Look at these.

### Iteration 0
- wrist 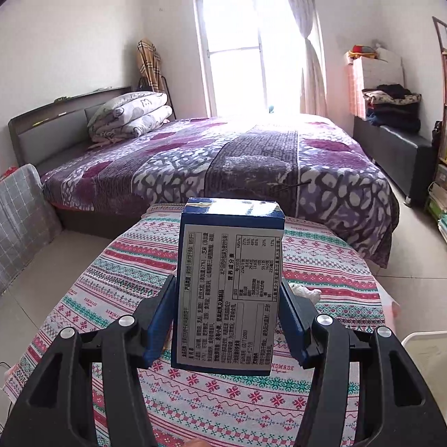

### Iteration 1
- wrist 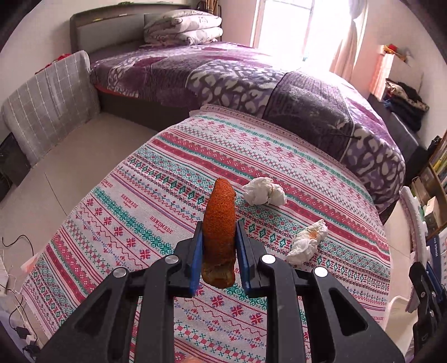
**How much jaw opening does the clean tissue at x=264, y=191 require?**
Looks like 4.2cm.

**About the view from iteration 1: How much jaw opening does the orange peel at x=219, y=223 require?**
About 2.0cm, judging by the image.

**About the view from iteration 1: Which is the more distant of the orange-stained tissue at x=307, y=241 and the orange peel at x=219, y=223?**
The orange-stained tissue lies farther out.

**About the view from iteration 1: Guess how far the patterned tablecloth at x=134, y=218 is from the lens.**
Its depth is about 23.3cm.

